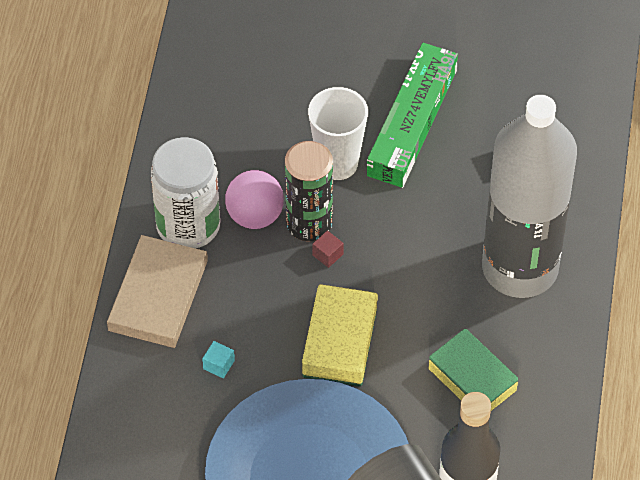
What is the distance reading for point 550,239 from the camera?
8.837 feet

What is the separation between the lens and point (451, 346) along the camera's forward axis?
272.1cm

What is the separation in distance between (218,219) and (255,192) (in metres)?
0.059

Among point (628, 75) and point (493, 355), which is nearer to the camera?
point (493, 355)

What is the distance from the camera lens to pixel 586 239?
9.276ft

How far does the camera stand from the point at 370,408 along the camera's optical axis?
2691mm

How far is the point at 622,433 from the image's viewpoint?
350.5cm

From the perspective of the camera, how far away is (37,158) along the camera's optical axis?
3756 mm

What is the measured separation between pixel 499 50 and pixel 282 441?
0.591m

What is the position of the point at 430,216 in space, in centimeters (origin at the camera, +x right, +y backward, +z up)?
(12.7, -284.4, 2.7)

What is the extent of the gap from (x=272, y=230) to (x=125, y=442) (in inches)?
12.43

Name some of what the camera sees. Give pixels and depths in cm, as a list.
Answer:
- box (157,291): 276.5 cm
- block (327,249): 279.0 cm

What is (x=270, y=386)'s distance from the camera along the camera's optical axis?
2.702 metres

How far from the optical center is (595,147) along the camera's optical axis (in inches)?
113.99

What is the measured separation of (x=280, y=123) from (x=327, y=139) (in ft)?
0.455

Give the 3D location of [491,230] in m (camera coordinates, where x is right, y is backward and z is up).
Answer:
(0.189, -2.712, 0.010)

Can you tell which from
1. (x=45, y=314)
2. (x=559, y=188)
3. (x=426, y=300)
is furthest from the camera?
(x=45, y=314)
